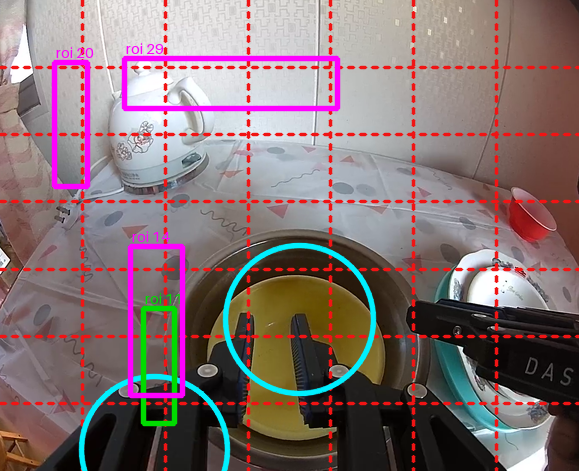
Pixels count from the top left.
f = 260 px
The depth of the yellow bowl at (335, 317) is 18.2 centimetres.
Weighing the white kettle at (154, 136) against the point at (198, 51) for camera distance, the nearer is the white kettle at (154, 136).
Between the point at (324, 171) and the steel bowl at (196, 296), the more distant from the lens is the point at (324, 171).
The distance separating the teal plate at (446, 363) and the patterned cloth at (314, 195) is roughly 25.7 centimetres.
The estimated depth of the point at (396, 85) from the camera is 37.9 centimetres.
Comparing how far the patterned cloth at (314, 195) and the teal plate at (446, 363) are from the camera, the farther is the patterned cloth.
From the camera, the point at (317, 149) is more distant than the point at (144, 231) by 17.2 centimetres.
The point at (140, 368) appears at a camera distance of 16.5 centimetres.
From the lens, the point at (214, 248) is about 26.7 centimetres away.
